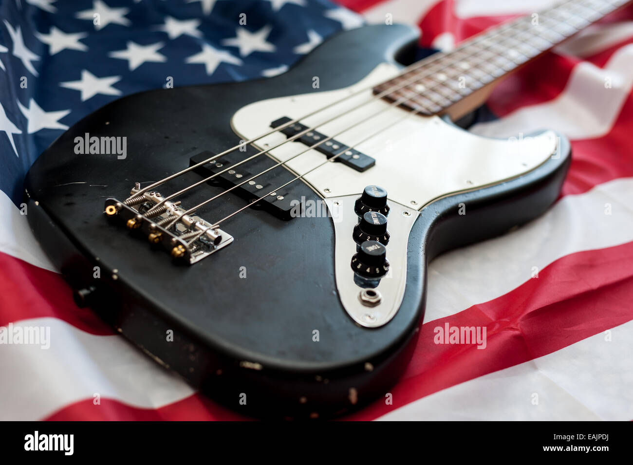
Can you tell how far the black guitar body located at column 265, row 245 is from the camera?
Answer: 475 millimetres.
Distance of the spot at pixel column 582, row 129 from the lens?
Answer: 770 millimetres.
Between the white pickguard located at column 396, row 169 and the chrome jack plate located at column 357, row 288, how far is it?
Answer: 141 millimetres.
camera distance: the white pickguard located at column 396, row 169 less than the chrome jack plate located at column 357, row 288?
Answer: No.
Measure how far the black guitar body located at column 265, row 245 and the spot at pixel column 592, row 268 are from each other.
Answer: 274 millimetres.
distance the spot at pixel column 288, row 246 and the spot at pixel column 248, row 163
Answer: 93 millimetres.
